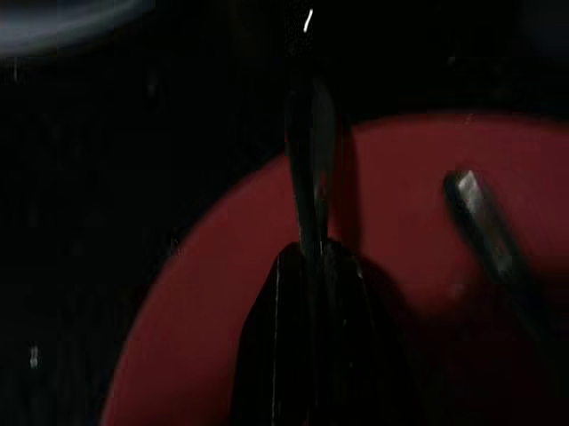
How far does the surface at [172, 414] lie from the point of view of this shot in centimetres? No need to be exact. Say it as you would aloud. eleven centimetres
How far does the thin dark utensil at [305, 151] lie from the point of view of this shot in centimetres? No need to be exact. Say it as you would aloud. eleven centimetres
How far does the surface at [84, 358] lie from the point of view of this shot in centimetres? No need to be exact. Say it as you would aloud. twelve centimetres
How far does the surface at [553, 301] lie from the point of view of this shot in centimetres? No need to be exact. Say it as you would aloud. eleven centimetres
